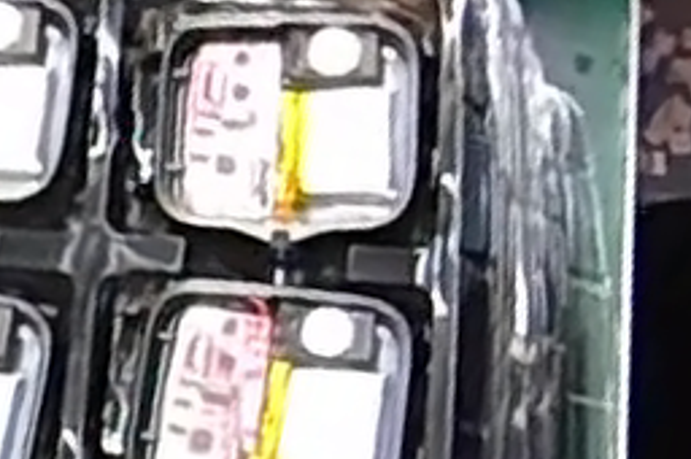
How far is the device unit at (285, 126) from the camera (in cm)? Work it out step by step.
Endpoints: (157, 128), (417, 128)
Actual span ≈ 4.2 cm
Span in pixels = 417 - 157 = 260 px
Focal length ≈ 1730 px
Distance = focal length × actual span / span in pixels = 1730 × 4.2 / 260 = 27.9 cm
